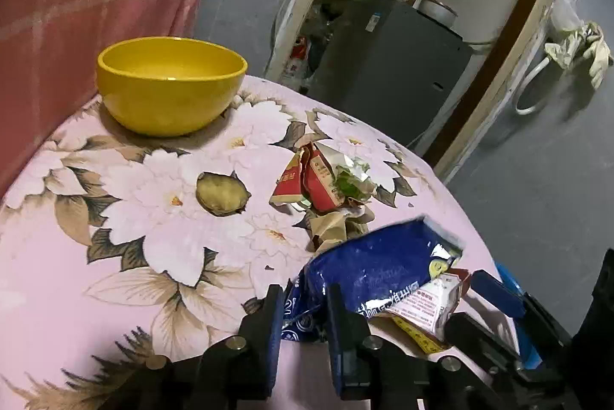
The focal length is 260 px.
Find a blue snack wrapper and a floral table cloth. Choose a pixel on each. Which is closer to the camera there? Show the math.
Blue snack wrapper: at (379, 268), depth ≈ 13.4 cm
Floral table cloth: at (103, 266), depth ≈ 10.2 cm
Compare the depths: 10.2 < 13.4
Closer: floral table cloth
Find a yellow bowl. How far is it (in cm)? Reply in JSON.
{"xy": [163, 86], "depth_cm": 13.8}
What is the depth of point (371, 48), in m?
0.822
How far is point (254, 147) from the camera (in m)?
0.218
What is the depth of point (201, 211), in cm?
15.8
